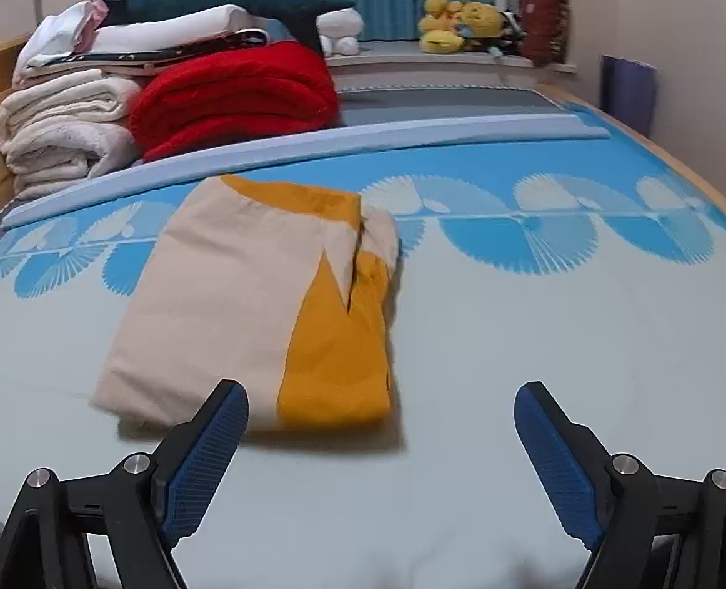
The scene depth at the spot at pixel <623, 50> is 990mm.
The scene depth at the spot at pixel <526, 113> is 1029mm.
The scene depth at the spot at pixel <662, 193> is 619mm.
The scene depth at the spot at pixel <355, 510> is 259mm.
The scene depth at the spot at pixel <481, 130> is 853mm.
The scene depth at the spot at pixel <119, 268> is 548mm.
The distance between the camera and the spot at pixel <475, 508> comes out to 252mm.
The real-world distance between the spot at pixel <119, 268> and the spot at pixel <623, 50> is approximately 1712mm.
